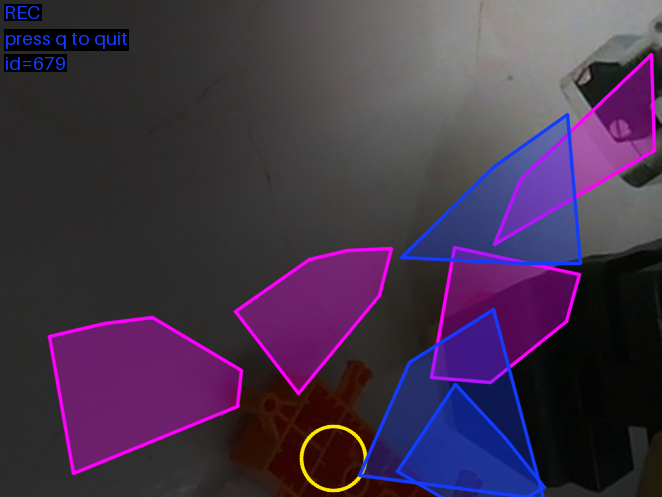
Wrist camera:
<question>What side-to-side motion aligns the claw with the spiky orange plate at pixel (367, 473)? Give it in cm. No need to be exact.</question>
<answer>3 cm to the right</answer>
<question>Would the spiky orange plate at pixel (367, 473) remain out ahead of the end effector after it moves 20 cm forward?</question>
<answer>Nope</answer>
